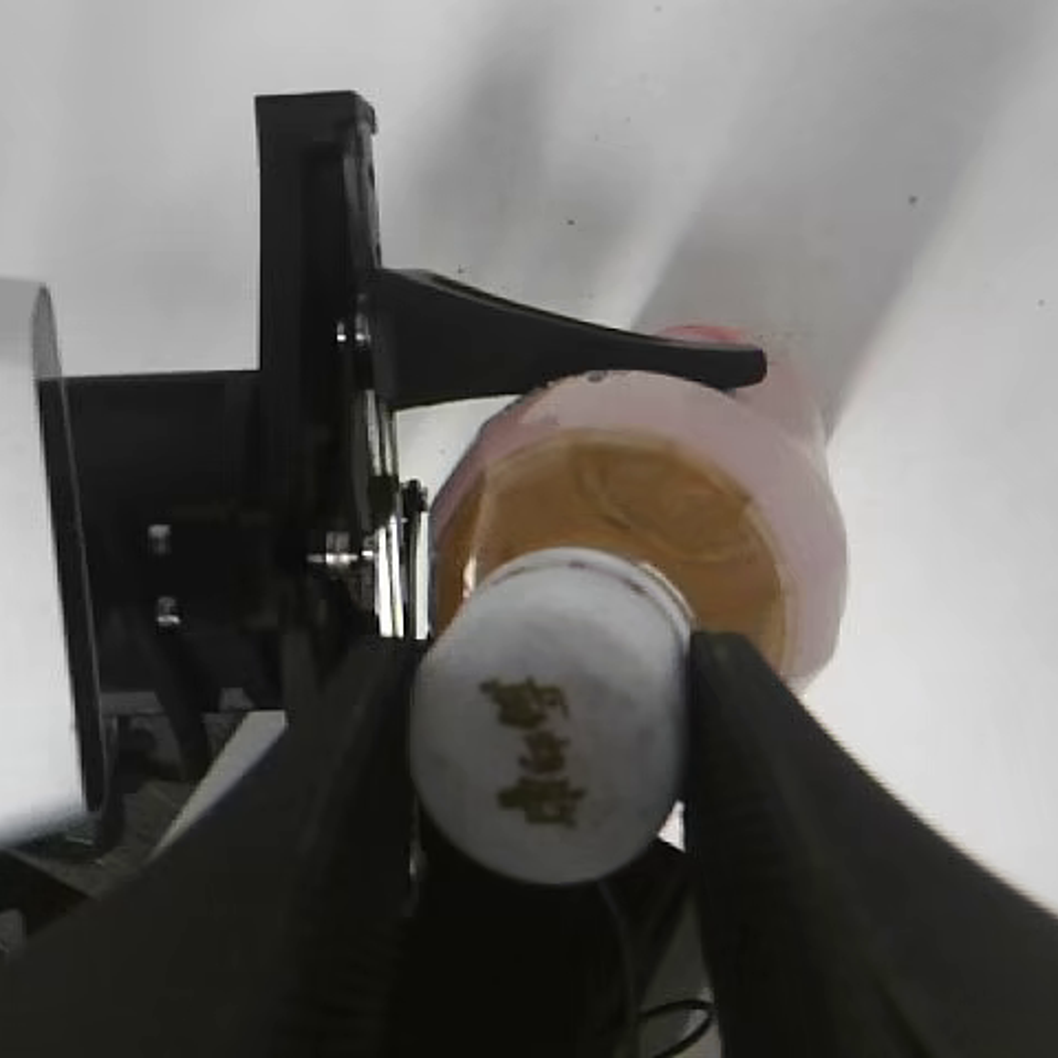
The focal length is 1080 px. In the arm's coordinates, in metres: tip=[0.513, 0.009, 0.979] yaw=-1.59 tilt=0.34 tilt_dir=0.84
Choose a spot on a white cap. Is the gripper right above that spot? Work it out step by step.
White cap: at (547, 717)
Where the gripper would land: (554, 715)
Error right in the image ≈ 0.003 m
Error up in the image ≈ 0.006 m
Image right, in the arm's axes = (cos(yaw), sin(yaw)) = (cos(-1.59), sin(-1.59)) = (-0.019, -1.000)
Image up, in the arm's axes = (-sin(yaw), cos(yaw)) = (1.000, -0.019)
Move = error right × image right + error up × image up = 0.003 × (-0.019, -1.000) + 0.006 × (1.000, -0.019) = (0.006, -0.003) m
New position = tip + move = (0.513, 0.009) + (0.006, -0.003) = (0.519, 0.006) m
Distance to move = √(0.006² + (-0.003)²) = 0.007 m
Lined up (within 0.02 m)? 0.007 < 0.02, so yes
